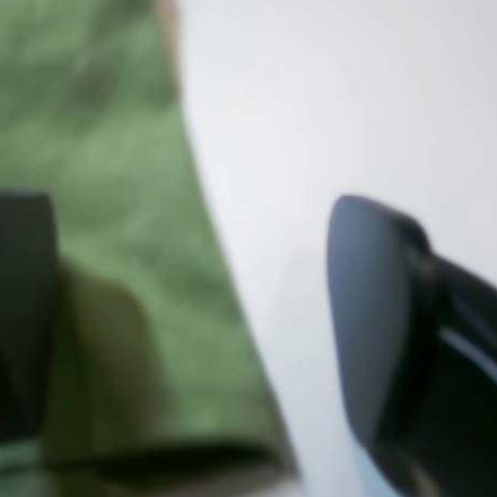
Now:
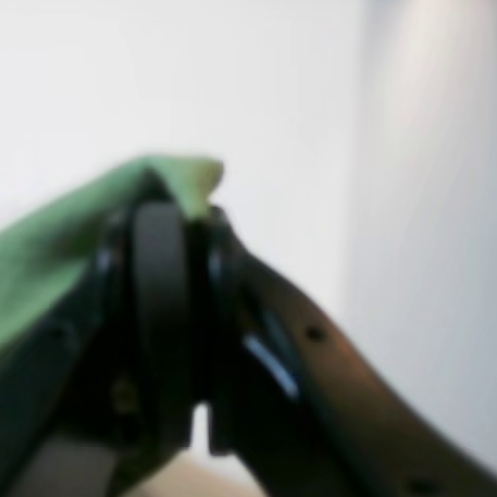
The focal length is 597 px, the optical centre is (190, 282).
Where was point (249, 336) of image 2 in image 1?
on the gripper
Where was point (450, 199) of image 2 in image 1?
out of view
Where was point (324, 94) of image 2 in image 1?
out of view
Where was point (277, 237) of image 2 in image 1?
out of view
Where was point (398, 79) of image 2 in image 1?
out of view
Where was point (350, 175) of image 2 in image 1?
out of view
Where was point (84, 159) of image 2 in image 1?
out of view
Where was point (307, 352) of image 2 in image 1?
on the gripper
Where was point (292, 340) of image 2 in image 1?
on the gripper
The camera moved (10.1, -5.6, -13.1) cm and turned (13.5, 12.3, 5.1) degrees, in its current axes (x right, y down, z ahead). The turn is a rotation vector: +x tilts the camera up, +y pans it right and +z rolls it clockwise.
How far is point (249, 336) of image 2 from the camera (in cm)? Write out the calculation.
Same point in image 1: it moves with the camera, so can't triangulate
Estimated depth ~ 8.7 cm
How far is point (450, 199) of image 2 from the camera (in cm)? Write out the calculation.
Same point in image 1: out of view, so can't triangulate
Estimated depth ~ 31.4 cm
